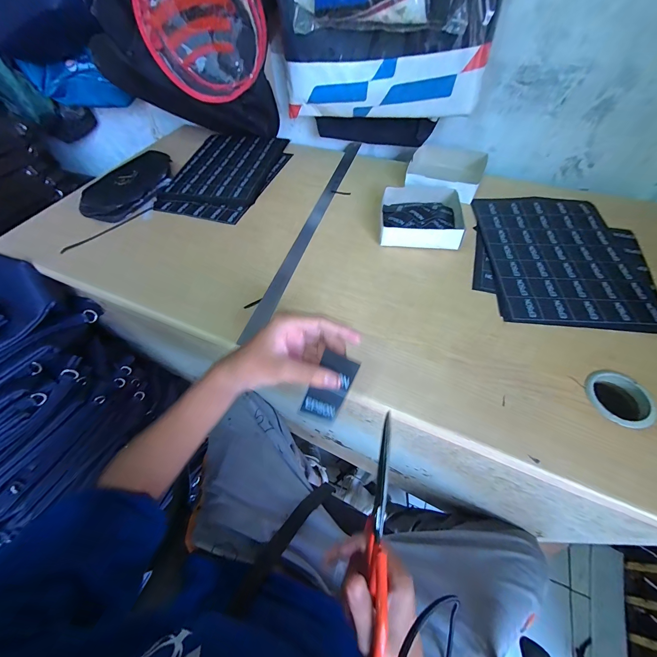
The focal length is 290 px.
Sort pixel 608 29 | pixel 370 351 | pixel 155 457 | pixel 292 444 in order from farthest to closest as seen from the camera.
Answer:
pixel 292 444 → pixel 608 29 → pixel 370 351 → pixel 155 457

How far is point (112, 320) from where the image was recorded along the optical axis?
66.1 cm

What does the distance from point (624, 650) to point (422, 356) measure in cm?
98.6

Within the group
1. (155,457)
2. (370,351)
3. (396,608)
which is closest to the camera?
(396,608)

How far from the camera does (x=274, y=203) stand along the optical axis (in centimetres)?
60.2

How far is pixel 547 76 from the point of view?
0.537 metres

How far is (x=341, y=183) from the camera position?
0.637 m

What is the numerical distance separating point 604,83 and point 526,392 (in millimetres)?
594

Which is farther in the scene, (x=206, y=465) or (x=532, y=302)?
(x=206, y=465)

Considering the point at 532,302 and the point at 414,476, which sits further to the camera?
the point at 414,476

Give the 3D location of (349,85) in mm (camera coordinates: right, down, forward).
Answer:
(40, -453, 548)

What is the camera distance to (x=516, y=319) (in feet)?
1.346

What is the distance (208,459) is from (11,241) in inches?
23.31

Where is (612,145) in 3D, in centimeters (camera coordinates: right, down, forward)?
(56.4, -36.3, 58.3)

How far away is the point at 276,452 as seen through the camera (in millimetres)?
595

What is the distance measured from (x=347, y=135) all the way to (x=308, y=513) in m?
0.783

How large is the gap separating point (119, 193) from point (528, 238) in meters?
0.792

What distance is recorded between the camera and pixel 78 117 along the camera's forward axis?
3.085 feet

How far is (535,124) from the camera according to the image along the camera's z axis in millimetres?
596

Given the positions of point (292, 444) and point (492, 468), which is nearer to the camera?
point (492, 468)

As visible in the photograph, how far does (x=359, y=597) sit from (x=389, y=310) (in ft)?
1.051

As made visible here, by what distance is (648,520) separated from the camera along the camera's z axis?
0.276 metres

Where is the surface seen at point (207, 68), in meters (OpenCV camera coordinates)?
(-0.244, -0.525, 0.592)
